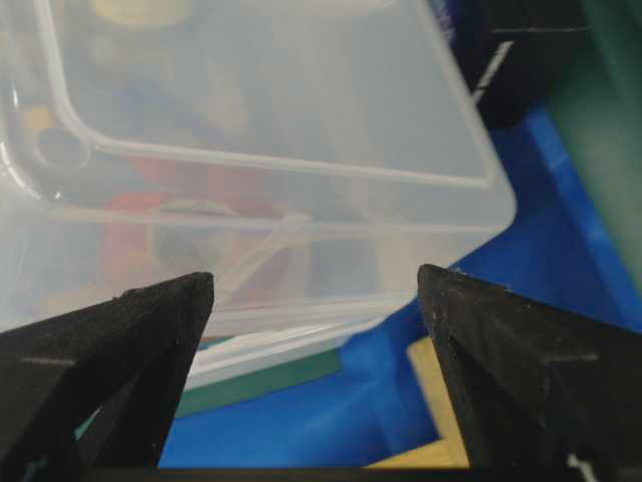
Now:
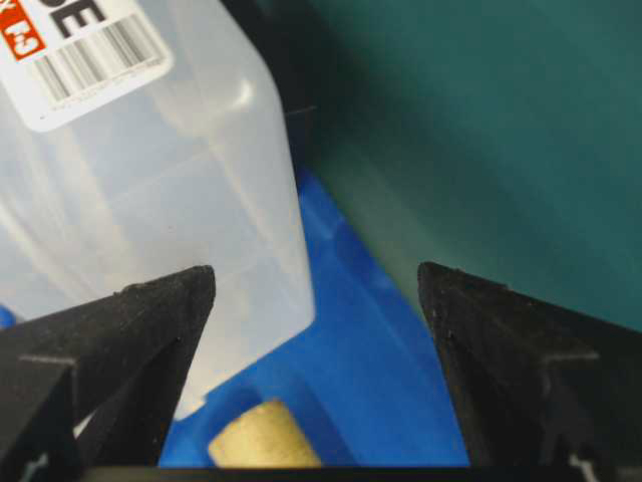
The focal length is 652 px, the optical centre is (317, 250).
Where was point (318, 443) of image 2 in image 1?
hidden
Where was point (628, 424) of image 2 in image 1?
on the gripper
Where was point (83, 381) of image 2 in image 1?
on the gripper
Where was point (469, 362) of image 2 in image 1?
on the gripper
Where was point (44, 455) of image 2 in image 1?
on the gripper
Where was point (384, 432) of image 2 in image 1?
hidden
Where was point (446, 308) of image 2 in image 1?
on the gripper
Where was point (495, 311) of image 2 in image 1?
on the gripper
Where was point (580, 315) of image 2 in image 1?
on the gripper
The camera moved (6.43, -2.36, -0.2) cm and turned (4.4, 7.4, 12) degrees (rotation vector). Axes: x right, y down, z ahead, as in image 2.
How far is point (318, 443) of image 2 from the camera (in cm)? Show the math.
Match in image 1: hidden, so can't triangulate
Depth ≈ 35.8 cm
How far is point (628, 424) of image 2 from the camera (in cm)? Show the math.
Match in image 1: it moves with the camera, so can't triangulate
Depth ≈ 7.7 cm
